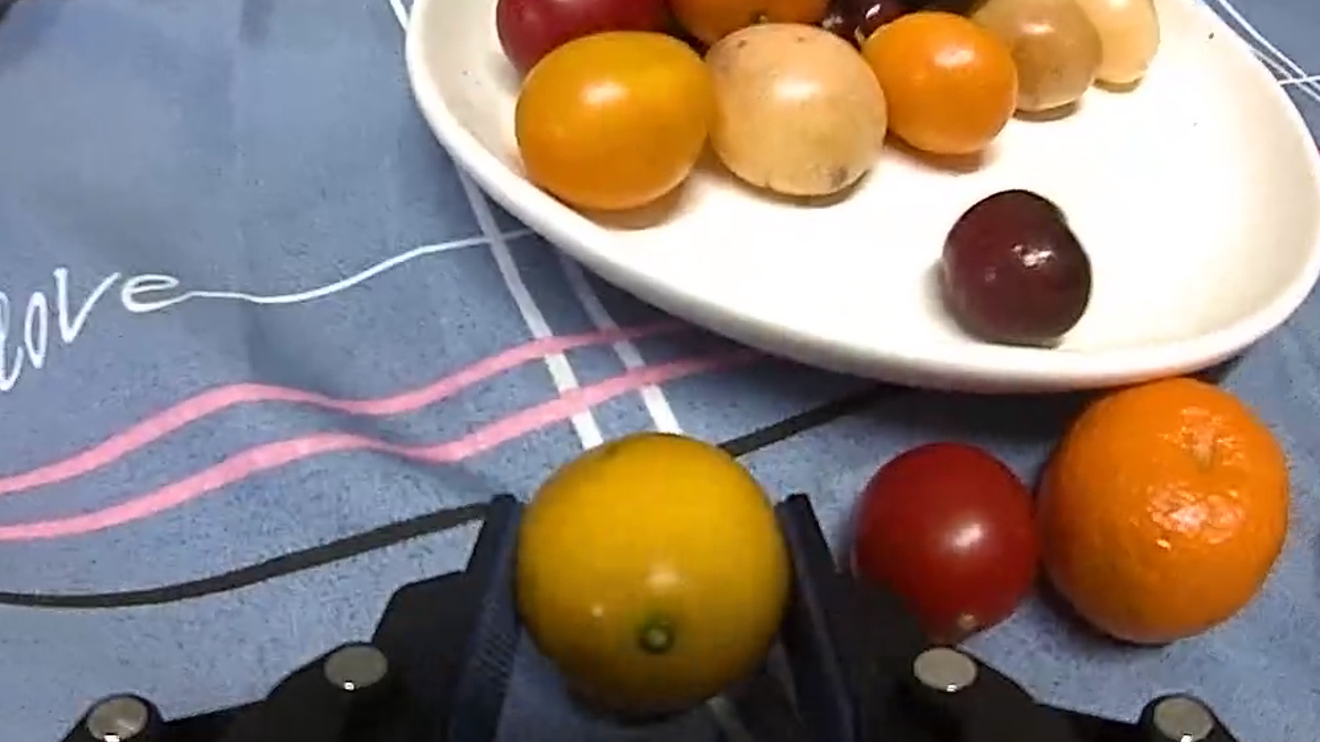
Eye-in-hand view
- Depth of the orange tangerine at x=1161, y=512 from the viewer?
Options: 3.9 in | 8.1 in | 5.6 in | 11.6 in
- 3.9 in
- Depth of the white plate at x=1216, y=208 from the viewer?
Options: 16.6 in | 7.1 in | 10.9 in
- 7.1 in
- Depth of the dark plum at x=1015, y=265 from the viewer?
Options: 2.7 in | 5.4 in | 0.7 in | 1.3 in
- 5.4 in
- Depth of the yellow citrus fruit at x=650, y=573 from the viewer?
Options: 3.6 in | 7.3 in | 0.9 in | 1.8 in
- 3.6 in
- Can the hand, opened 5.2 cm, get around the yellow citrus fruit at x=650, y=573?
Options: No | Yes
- Yes
